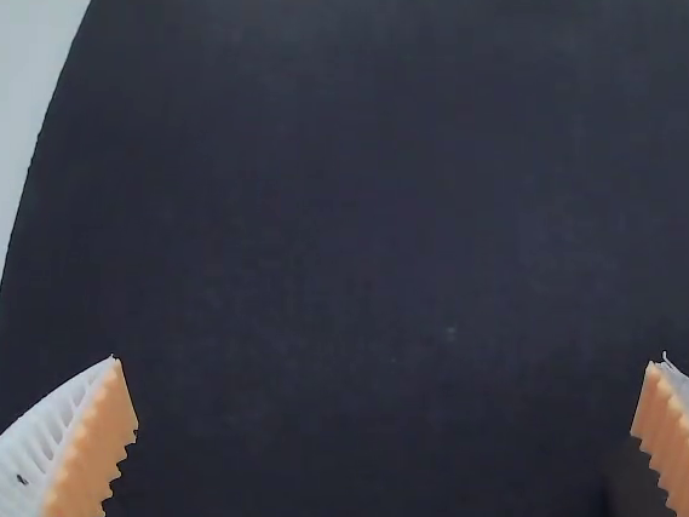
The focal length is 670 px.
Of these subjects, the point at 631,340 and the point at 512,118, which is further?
the point at 512,118

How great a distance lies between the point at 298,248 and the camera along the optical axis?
0.391m

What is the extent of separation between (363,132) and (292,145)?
0.161 feet

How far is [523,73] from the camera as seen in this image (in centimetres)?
47.2

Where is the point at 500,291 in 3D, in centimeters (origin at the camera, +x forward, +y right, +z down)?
(36.0, 8.5, 1.8)

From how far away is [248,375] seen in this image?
1.132 ft

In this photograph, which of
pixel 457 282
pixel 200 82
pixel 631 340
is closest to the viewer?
pixel 631 340

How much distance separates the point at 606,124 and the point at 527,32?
12.3cm

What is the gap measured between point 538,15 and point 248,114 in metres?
0.262

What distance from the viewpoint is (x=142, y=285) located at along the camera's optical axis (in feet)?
1.272

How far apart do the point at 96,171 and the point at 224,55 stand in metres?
0.149

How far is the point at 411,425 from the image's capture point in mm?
319

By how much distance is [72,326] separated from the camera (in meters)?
0.375

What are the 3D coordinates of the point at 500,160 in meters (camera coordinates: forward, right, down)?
(0.419, 0.100, -0.064)

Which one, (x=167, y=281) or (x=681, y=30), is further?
(x=681, y=30)

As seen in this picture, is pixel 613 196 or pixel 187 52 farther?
pixel 187 52

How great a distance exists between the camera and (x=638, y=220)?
37.9 cm

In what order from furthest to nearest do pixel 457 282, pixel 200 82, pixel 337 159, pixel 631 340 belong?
pixel 200 82, pixel 337 159, pixel 457 282, pixel 631 340

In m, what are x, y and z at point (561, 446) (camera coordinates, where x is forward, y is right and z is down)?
(0.303, 0.105, 0.092)

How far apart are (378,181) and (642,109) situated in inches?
8.17

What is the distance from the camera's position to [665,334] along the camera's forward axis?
33.1cm

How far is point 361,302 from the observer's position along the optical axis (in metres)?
0.365

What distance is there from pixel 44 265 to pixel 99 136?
12.4 centimetres
